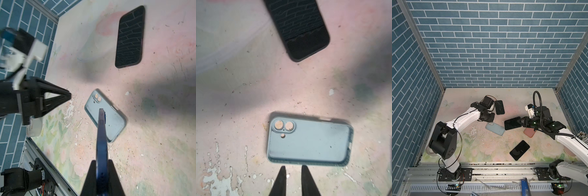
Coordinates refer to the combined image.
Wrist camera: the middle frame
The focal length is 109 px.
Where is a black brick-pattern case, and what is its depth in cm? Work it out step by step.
Pixel: (298, 28)
Edge pixels: (277, 32), (320, 12)
Size in pixels = sqrt((320 - 277)^2 + (32 - 12)^2) = 47 px
Physical size ≈ 7.4 cm
Distance = focal length * physical size / size in pixels = 109 * 7.4 / 47 = 17.2 cm
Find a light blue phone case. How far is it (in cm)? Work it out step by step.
Pixel: (308, 142)
Edge pixels: (267, 138), (351, 144)
Size in pixels = sqrt((351 - 267)^2 + (144 - 138)^2) = 84 px
Physical size ≈ 15.5 cm
Distance = focal length * physical size / size in pixels = 109 * 15.5 / 84 = 20.1 cm
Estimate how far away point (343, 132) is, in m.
0.204
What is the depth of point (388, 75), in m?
0.208
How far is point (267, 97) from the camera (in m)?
0.183
